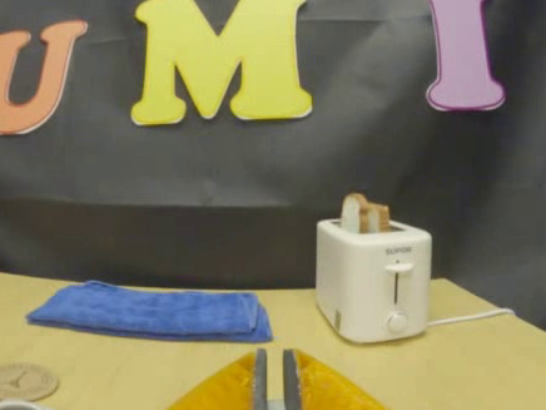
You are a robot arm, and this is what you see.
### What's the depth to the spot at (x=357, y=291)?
Roughly 48.4 cm.

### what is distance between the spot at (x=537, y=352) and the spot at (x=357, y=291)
Roughly 25.0 cm.

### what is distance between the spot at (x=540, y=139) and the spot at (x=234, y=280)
Roughly 63.2 cm.

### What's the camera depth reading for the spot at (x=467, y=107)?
Roughly 61.8 cm.

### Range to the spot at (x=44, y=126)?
Roughly 75.1 cm.

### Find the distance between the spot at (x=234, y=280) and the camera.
Roughly 74.8 cm.

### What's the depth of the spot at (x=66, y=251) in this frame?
Roughly 75.4 cm.

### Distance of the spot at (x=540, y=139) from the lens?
Roughly 59.4 cm.

